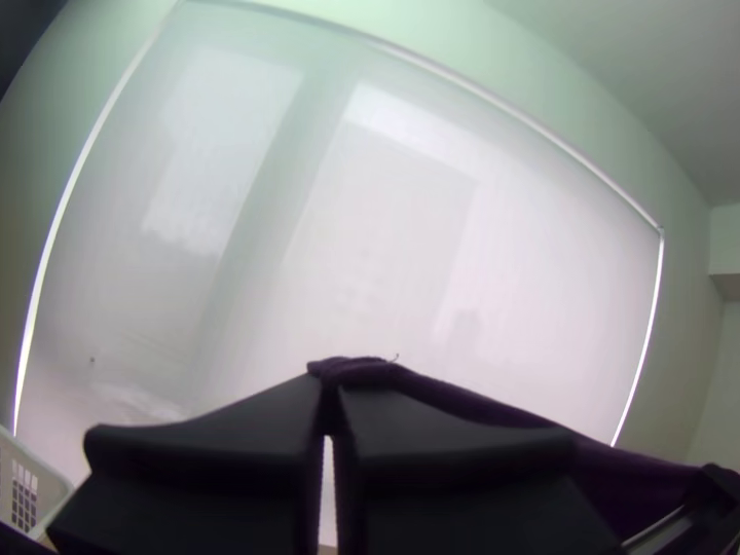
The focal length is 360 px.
The depth of the spot at pixel 221,13 is 762 mm.
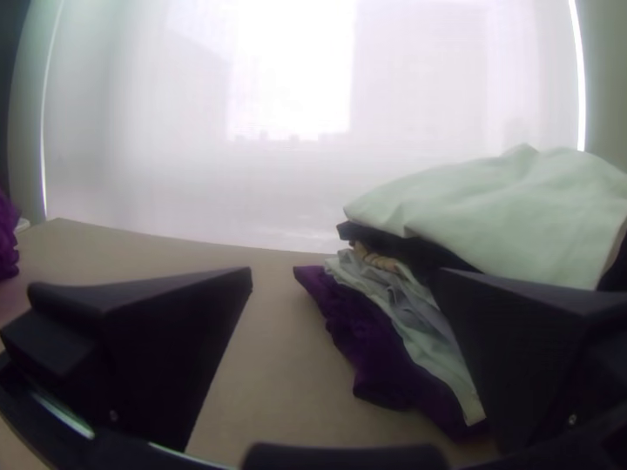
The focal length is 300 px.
The depth of the counter at pixel 275,374 is 267 mm.
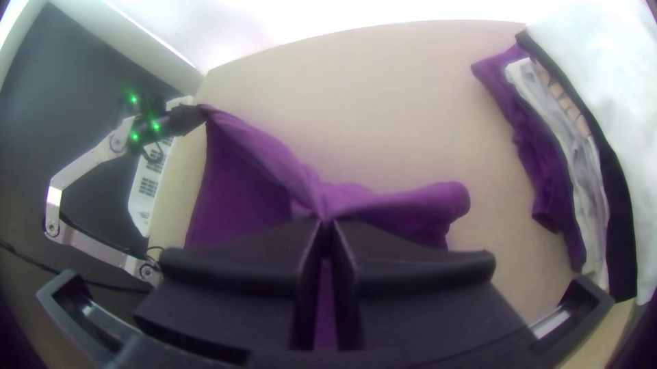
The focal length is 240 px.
The depth of the spot at pixel 155,242 is 578 mm.
